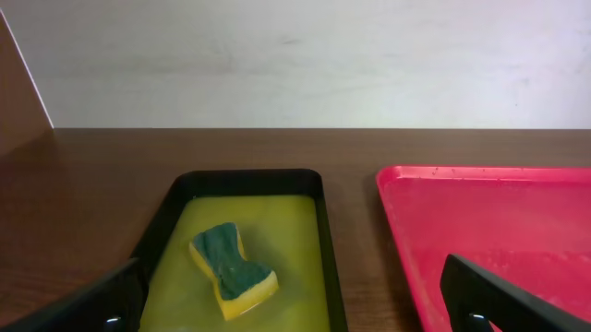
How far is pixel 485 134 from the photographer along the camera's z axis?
587 millimetres

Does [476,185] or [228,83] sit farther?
[228,83]

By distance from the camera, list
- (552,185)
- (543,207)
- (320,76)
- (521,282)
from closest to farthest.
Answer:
(521,282)
(543,207)
(552,185)
(320,76)

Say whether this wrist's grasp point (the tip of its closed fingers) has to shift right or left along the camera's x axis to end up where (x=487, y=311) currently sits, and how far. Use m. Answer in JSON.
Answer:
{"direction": "right", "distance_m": 0.049}

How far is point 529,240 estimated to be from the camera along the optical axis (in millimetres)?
334

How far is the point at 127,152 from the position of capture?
547 millimetres

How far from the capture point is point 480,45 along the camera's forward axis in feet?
1.76

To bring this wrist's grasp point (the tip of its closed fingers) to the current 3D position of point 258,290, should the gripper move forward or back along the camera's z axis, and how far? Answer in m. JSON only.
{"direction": "forward", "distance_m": 0.162}

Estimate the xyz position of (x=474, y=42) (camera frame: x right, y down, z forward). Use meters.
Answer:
(0.321, -0.223, 0.536)

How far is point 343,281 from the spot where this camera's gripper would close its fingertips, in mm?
215

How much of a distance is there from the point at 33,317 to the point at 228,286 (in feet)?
0.68

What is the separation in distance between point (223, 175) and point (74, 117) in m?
0.47

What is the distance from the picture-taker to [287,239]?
0.34m

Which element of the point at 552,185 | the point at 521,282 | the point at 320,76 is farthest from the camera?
the point at 320,76

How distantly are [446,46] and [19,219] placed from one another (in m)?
0.71

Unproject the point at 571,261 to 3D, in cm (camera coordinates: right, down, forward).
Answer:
(28.5, 9.9, 30.8)

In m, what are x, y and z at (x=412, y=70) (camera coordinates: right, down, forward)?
(0.220, -0.182, 0.566)

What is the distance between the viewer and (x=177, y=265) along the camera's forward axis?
0.30 m

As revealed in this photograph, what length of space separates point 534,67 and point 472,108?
0.398ft

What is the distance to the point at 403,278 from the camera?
0.29 metres

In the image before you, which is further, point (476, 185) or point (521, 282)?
point (476, 185)

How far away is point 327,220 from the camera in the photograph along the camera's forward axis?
0.32m

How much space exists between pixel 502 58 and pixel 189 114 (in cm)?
61.9

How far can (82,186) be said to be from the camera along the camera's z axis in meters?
0.45

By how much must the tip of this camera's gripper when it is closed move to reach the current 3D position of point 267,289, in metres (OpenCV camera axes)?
(-0.025, 0.075, 0.169)

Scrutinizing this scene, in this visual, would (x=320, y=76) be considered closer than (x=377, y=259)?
No

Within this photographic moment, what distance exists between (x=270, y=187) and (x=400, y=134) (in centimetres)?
31.9
